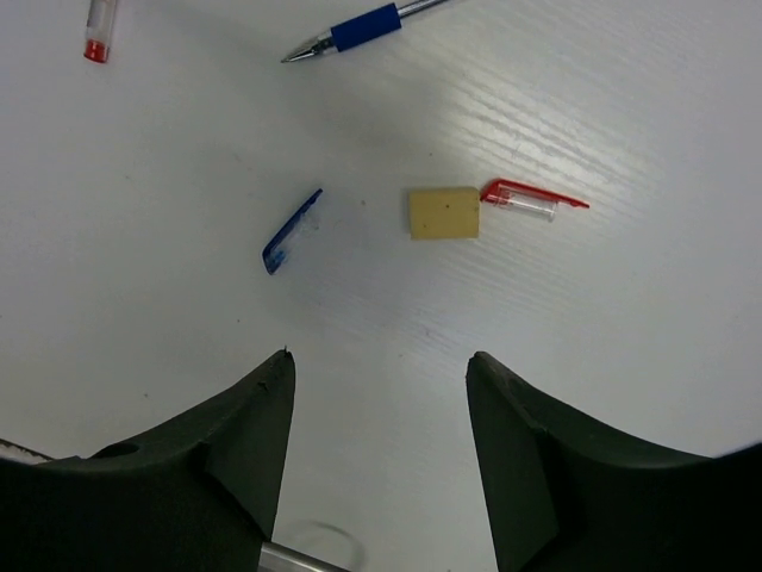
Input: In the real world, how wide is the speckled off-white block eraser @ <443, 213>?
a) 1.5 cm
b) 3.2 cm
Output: b) 3.2 cm
